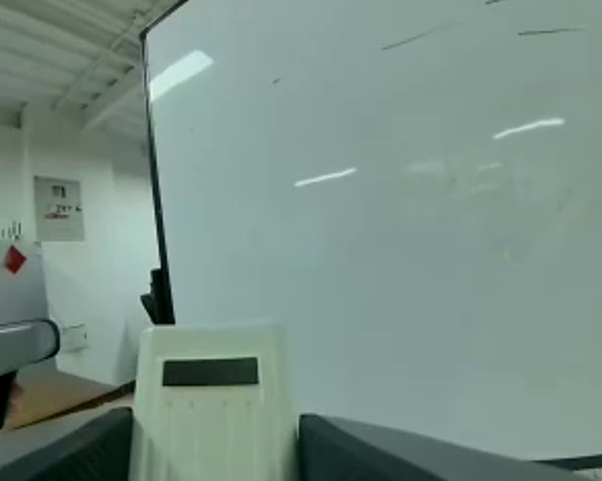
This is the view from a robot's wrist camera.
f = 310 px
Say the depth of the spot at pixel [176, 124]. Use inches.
21.3 inches
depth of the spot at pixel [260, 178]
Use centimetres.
46.6 centimetres
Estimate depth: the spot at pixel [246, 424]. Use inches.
3.3 inches
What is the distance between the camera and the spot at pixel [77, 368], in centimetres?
193.1 centimetres
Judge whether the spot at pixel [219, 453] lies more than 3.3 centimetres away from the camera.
Yes
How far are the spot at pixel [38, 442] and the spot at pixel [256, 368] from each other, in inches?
2.6 inches
